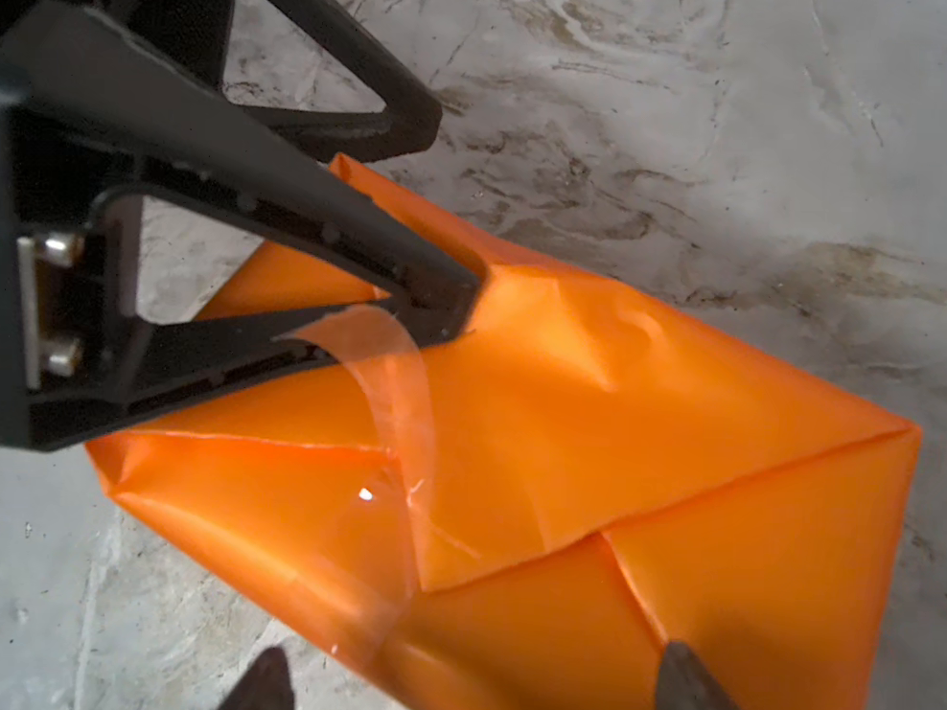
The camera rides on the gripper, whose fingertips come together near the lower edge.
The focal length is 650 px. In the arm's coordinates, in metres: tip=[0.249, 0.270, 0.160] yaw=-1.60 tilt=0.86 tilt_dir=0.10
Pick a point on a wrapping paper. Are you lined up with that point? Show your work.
Wrapping paper: at (662, 421)
Spot straight below the gripper: (485, 673)
Gap right in the image: about 0.032 m
Gap up in the image: about 0.038 m
Image right, in the arm's axes = (cos(yaw), sin(yaw)) = (cos(-1.60), sin(-1.60)) = (-0.029, -1.000)
Image up, in the arm's axes = (-sin(yaw), cos(yaw)) = (1.000, -0.029)
Move = gap right * image right + gap up * image up = 0.032 * (-0.029, -1.000) + 0.038 * (1.000, -0.029) = (0.037, -0.033) m
Target = tip + move = (0.249, 0.270) + (0.037, -0.033) = (0.286, 0.237) m
Distance to move = sqrt(0.037^2 + (-0.033)^2) = 0.050 m
Lined up (within 0.02 m)? 0.050 >= 0.02, so no
